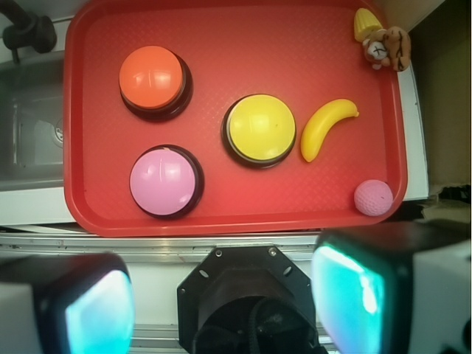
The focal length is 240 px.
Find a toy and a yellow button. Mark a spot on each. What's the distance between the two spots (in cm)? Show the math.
Toy: pixel (324, 127), depth ≈ 27.5 cm
Yellow button: pixel (262, 128), depth ≈ 26.0 cm
Offset across the image ≈ 7.5 cm
Depth offset = 27.5 - 26.0 = 1.5 cm
Total distance = √(offset across the image² + depth offset²) = √(7.5² + 1.5²) = 7.6 cm
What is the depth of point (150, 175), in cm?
26.0
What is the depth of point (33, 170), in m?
0.294
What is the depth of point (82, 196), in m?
0.287
